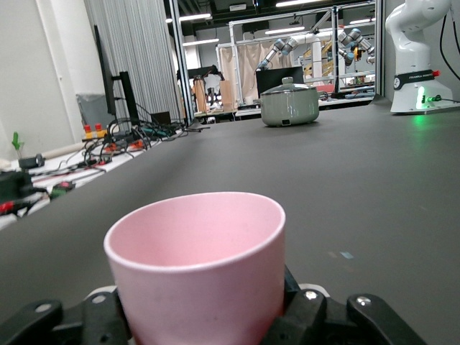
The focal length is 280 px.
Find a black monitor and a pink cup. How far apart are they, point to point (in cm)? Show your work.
Black monitor: at (123, 77), depth ≈ 130.4 cm
Pink cup: at (219, 283), depth ≈ 8.5 cm
Difference across the image ≈ 70.8 cm
Depth difference = 130.4 - 8.5 = 121.9 cm
Distance = sqrt(difference across the image^2 + depth difference^2) = sqrt(70.8^2 + 121.9^2) = 141.0 cm
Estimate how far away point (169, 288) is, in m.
0.08
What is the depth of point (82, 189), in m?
0.56
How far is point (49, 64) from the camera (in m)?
2.29
